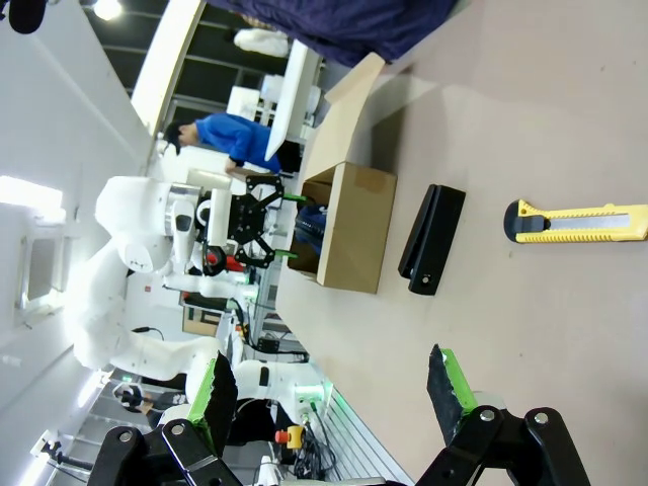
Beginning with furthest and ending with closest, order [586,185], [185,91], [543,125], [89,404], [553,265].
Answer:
[185,91] > [89,404] > [543,125] > [553,265] > [586,185]

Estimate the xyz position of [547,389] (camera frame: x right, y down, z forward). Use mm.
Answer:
(170, 105, 232)

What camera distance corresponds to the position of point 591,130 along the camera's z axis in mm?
223

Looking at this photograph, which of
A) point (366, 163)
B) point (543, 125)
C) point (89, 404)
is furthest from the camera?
point (89, 404)

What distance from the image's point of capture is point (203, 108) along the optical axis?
231.39 inches

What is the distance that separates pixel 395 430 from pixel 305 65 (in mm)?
1926

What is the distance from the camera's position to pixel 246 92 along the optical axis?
185.77 inches

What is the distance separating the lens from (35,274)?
2.370m

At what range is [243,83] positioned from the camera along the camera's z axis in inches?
236.48

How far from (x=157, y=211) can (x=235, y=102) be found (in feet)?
15.566

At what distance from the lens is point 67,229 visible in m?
2.926

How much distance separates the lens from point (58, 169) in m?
2.531

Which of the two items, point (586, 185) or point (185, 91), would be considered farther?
point (185, 91)

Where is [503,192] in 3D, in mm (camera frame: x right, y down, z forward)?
(171, -56, 321)

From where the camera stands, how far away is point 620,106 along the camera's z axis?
19.5 centimetres

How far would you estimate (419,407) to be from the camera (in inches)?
15.04

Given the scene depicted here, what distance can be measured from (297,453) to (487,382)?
3.192 feet

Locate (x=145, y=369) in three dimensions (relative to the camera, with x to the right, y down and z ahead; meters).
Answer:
(-0.506, 0.332, 0.923)

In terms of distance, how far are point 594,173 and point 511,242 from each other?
0.103 m

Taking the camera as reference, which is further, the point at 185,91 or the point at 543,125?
the point at 185,91

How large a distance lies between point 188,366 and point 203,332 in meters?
2.416

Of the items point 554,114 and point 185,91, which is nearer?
point 554,114

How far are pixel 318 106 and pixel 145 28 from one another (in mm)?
3645
